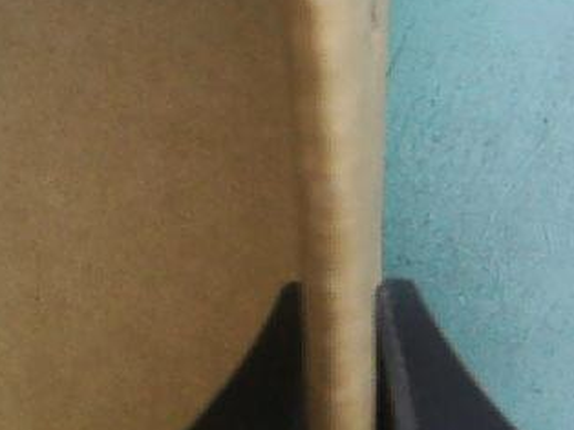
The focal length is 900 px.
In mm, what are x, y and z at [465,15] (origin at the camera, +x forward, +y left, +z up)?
(438, -89, 99)

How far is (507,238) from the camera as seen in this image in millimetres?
410

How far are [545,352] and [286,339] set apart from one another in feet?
1.04

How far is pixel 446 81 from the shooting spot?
43.2 centimetres

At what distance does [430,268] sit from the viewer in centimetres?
41.2

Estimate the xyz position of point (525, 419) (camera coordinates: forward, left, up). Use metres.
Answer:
(0.390, -0.101, -0.086)

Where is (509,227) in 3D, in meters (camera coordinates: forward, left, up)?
(0.411, -0.101, -0.006)

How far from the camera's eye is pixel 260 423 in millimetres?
87

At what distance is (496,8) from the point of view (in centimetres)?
43.6

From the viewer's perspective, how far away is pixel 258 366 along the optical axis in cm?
9.7

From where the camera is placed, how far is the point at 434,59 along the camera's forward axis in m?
0.44

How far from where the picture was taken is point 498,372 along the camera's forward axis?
0.40 metres

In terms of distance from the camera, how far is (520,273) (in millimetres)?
405
